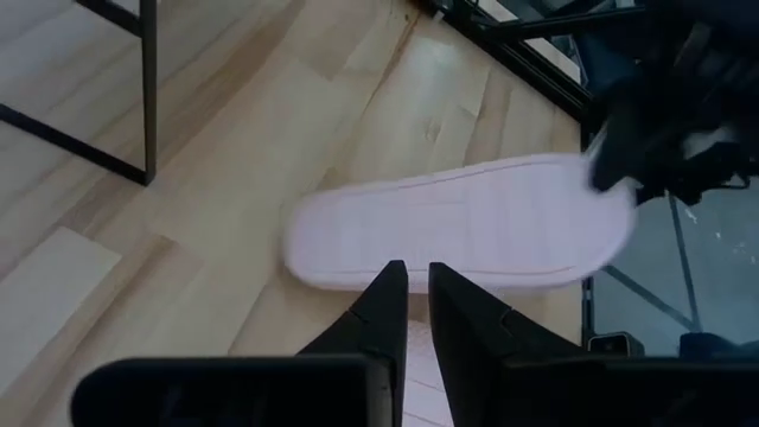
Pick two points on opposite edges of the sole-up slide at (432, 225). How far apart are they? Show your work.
Physical span ≈ 25.5 cm
Edge pixels: (286, 231), (633, 217)
Apparent span = √((633 - 286)² + (231 - 217)²) = 347 px
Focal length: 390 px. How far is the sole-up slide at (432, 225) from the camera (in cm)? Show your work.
Distance from the camera = focal length · physical span / apparent span = 390 · 25.5 / 347 = 28.7 cm
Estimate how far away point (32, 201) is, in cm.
25.1
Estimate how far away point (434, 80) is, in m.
0.53
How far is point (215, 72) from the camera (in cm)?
36.3
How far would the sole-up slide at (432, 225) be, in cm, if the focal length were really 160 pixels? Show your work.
Distance from the camera = focal length · physical span / apparent span = 160 · 25.5 / 347 = 11.8 cm
